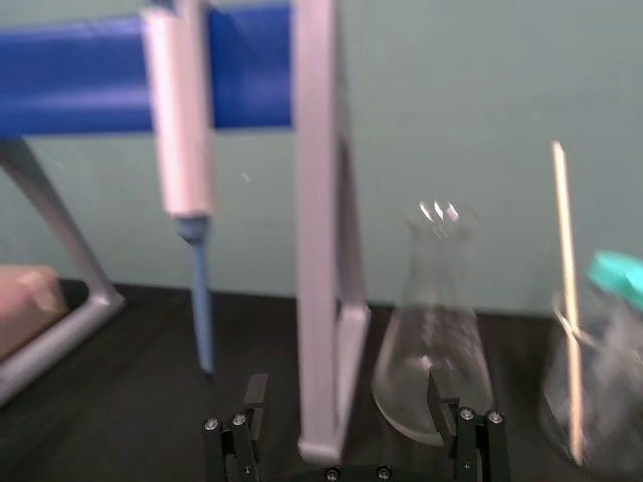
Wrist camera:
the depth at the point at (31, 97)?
25.4 cm

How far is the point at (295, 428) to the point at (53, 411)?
19.8 cm

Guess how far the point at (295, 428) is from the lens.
28.3 cm

